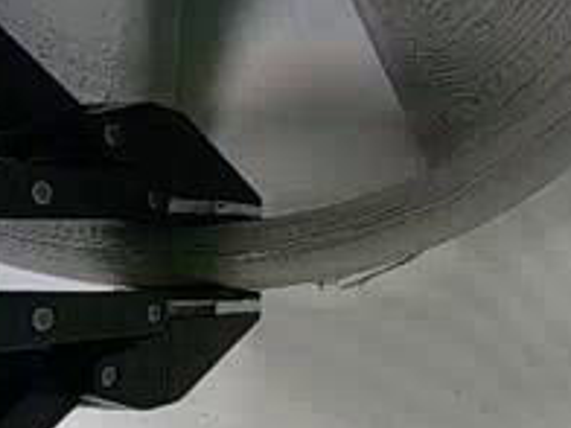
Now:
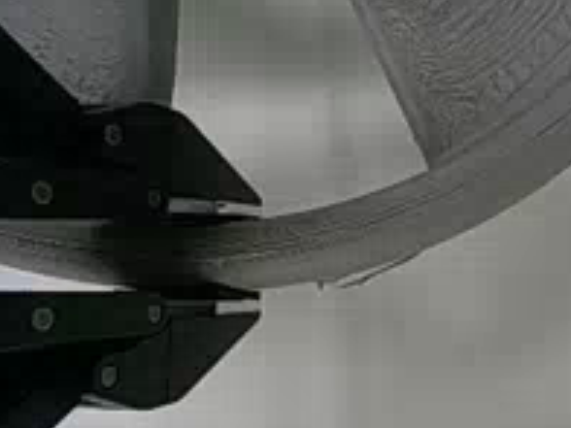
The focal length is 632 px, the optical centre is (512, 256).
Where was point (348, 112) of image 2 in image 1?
out of view
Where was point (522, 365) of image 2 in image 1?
out of view
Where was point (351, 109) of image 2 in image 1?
out of view
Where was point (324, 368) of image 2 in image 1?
out of view
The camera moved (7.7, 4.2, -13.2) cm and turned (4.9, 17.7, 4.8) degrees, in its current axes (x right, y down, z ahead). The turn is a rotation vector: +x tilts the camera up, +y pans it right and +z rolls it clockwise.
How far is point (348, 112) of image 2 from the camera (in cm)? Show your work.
Same point in image 1: out of view, so can't triangulate
Estimated depth ≈ 33.6 cm
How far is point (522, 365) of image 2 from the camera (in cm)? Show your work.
Same point in image 1: out of view, so can't triangulate
Estimated depth ≈ 34.7 cm
